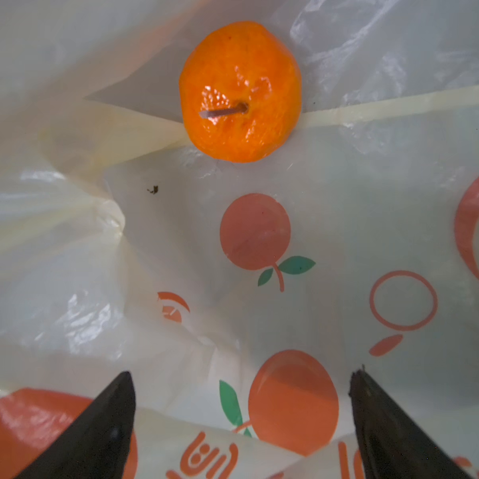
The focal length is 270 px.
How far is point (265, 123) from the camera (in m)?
0.133
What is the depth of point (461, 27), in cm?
13.6
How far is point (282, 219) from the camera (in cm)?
16.2
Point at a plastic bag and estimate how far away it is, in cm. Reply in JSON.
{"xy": [460, 143], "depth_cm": 13.6}
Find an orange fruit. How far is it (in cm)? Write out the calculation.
Position in the image: (240, 70)
Edges: (179, 92), (301, 92)
Span in the image = 301 − 179 = 122 px
Actual span ≈ 6.2 cm
Depth = focal length × actual span ÷ span in the image = 270 × 6.2 ÷ 122 = 13.7 cm
